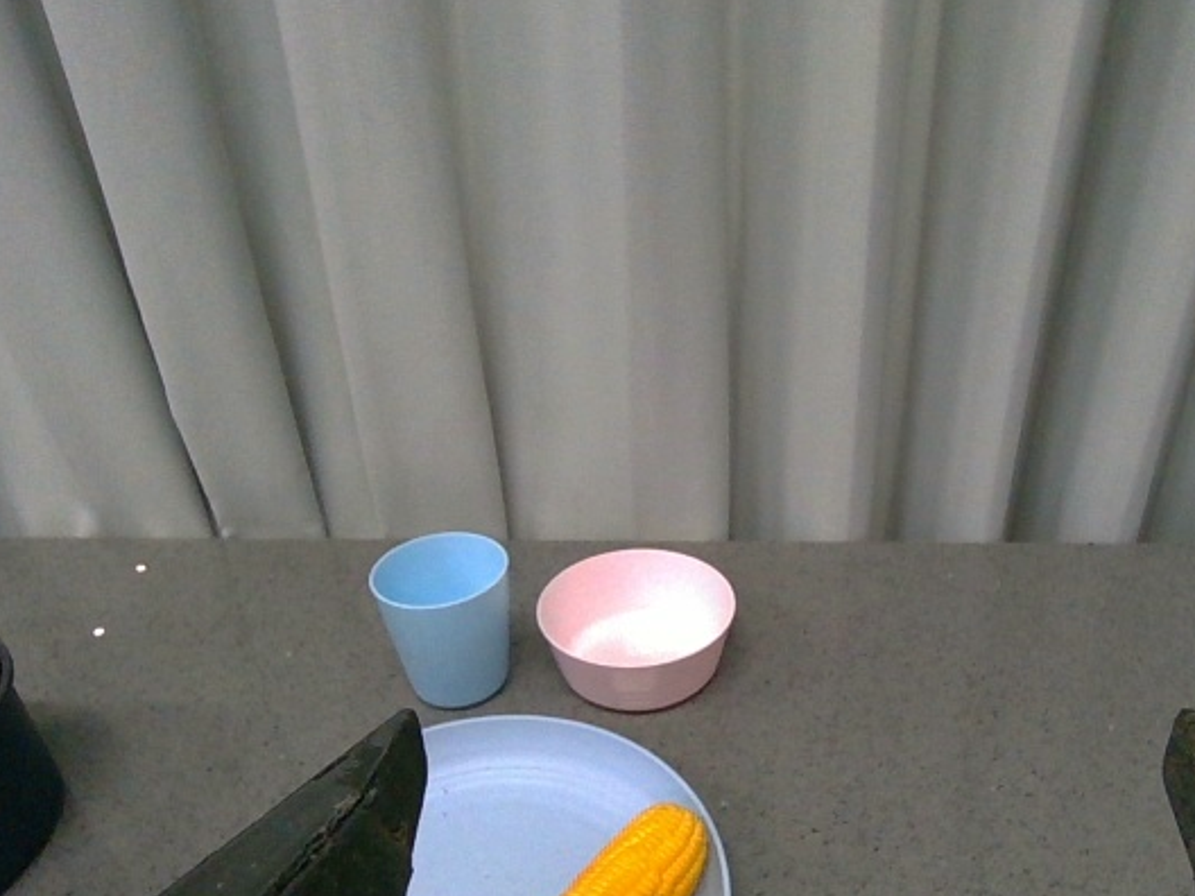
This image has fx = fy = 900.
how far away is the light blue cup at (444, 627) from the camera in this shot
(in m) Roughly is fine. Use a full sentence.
The light blue cup at (444, 627) lies at roughly 0.50m from the camera.

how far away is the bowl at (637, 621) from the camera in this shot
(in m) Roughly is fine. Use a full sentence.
The bowl at (637, 621) lies at roughly 0.60m from the camera.

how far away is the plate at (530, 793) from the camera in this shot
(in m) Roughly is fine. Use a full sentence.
The plate at (530, 793) lies at roughly 0.47m from the camera.

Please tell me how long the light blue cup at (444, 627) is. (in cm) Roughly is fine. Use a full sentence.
At its longest, the light blue cup at (444, 627) measures roughly 10cm.

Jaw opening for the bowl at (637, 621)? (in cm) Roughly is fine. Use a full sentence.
The real width of the bowl at (637, 621) is roughly 12cm.

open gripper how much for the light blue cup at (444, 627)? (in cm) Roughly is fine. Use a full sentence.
For the light blue cup at (444, 627), the width is 7cm.

